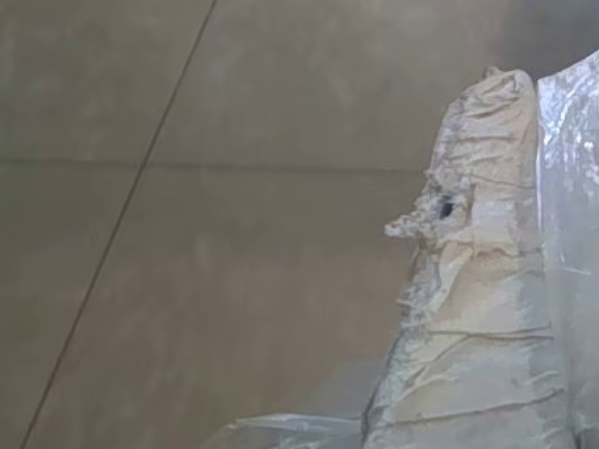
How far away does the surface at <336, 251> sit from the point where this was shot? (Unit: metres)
Its depth is about 0.928 m.
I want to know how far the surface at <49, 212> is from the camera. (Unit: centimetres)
I'd say 104.0 cm.
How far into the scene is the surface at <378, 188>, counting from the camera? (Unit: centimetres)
Approximately 97.4 cm.
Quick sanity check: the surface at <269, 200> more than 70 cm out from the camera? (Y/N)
Y.
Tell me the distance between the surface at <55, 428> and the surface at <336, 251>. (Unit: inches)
Best guess: 12.3 in.
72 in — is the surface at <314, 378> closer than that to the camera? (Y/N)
Y.
